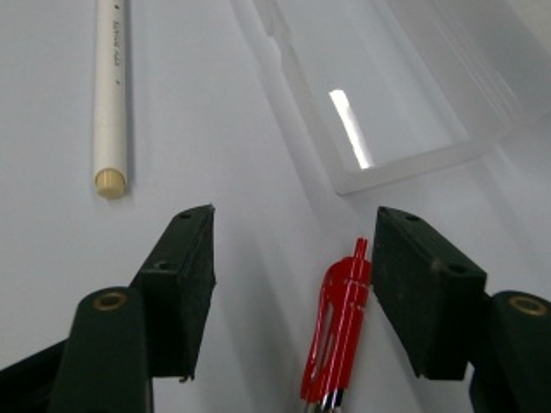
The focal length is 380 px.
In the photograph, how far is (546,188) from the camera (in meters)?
0.162

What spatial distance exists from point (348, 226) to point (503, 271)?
0.198 feet

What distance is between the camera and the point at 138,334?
0.190 feet

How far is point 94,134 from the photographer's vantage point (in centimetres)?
15.2

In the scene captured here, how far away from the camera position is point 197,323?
8.1 centimetres

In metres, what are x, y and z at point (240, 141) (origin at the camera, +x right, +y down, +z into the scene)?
(-0.015, -0.028, 0.165)

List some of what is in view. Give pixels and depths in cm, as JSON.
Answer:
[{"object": "red pen", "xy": [339, 318], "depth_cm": 12.9}]

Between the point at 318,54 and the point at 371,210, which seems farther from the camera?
the point at 318,54

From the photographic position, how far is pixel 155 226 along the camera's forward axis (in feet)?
0.485

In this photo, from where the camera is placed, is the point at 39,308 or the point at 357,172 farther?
the point at 357,172

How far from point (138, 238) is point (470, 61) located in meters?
0.175

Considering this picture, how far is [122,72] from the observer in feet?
0.551

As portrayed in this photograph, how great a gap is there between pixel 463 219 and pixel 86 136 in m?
0.163

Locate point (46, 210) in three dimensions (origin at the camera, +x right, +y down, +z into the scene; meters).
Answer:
(-0.093, 0.002, 0.148)

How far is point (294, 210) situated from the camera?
15.3 centimetres

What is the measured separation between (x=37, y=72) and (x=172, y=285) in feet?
0.538

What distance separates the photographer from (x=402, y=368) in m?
0.132

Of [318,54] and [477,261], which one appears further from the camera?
[318,54]
